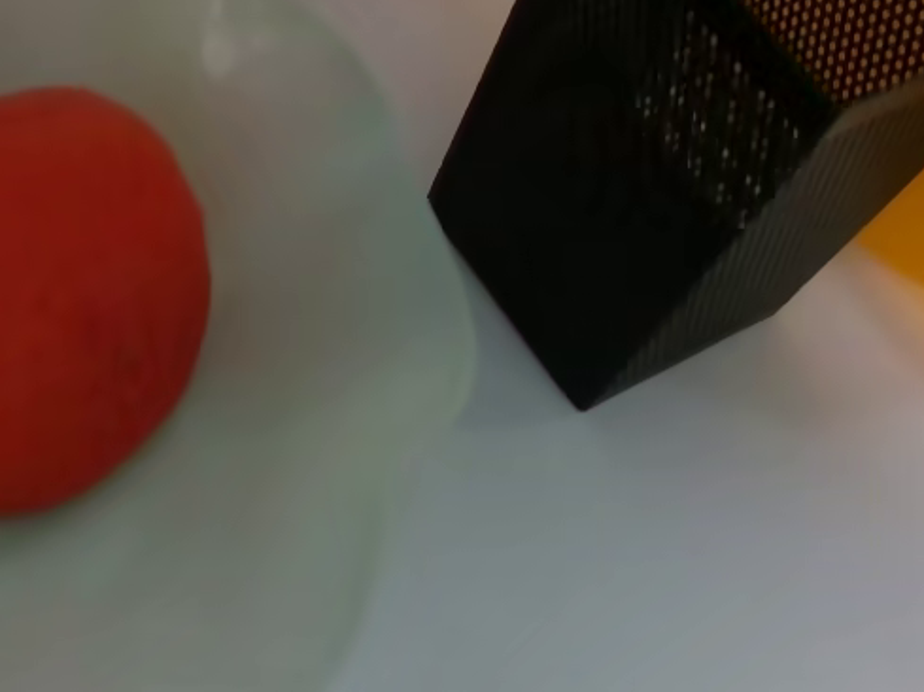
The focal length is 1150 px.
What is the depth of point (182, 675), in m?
0.236
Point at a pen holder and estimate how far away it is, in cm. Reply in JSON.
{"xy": [671, 152], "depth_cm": 21.9}
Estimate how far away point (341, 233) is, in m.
0.290
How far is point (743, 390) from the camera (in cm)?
30.1
